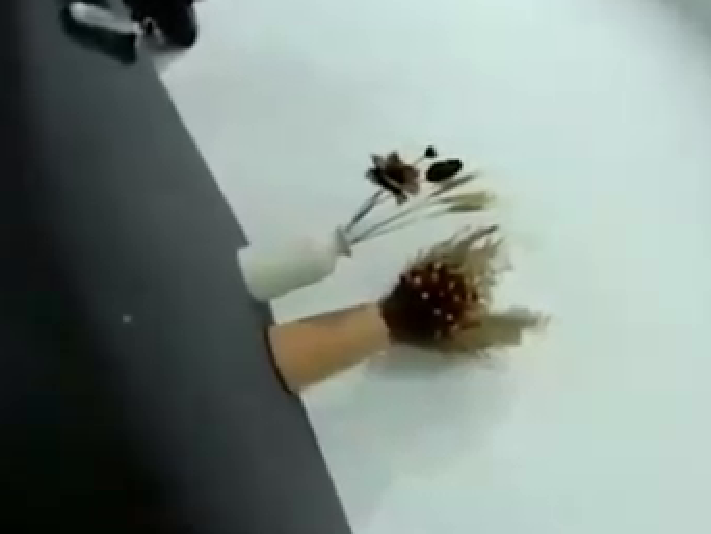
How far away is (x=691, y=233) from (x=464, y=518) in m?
0.73

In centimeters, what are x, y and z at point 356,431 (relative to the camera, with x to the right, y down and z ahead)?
(0.0, 23.5, 59.6)

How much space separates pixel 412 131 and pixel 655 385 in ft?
2.08

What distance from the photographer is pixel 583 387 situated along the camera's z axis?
0.60 metres

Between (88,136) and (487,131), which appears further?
(487,131)

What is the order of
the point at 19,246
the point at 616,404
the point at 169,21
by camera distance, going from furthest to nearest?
the point at 169,21
the point at 616,404
the point at 19,246

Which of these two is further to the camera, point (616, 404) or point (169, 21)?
point (169, 21)

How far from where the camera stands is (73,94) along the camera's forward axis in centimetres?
16.2

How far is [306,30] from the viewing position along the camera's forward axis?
3.151 feet

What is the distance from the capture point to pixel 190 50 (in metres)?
0.97

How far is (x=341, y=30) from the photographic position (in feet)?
3.12

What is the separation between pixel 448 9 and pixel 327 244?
84.4 centimetres

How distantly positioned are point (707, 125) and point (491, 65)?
2.051 ft

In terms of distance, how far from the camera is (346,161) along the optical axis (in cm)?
78.3

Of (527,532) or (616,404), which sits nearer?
(527,532)

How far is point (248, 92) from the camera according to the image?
0.88 m

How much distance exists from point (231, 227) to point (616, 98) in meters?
0.91

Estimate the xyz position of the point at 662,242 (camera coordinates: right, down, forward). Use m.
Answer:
(0.591, -0.082, 0.704)

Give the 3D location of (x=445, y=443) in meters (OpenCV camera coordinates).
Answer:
(0.131, 0.251, 0.581)

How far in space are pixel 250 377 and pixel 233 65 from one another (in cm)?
83.5

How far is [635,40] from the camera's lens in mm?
980

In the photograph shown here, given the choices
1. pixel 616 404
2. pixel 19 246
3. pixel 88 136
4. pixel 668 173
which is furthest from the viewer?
pixel 668 173

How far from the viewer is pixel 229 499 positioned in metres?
0.18
